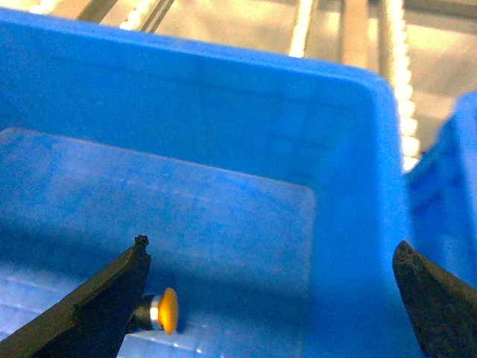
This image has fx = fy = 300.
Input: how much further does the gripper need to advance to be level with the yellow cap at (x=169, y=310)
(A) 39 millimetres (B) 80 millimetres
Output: B
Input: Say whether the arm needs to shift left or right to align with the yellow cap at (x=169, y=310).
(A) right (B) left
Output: B
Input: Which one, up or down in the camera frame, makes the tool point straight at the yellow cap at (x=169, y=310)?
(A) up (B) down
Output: B
